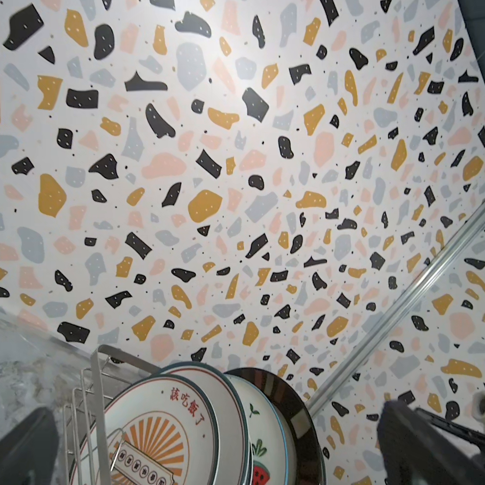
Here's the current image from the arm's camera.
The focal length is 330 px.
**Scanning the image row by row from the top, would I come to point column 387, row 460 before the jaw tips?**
no

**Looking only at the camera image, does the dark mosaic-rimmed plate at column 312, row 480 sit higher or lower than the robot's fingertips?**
lower

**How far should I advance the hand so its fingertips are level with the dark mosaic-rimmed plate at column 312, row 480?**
6.1 inches

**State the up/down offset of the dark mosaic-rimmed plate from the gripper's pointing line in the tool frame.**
12.2 inches down

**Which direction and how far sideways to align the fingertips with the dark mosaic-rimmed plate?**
4.4 inches right

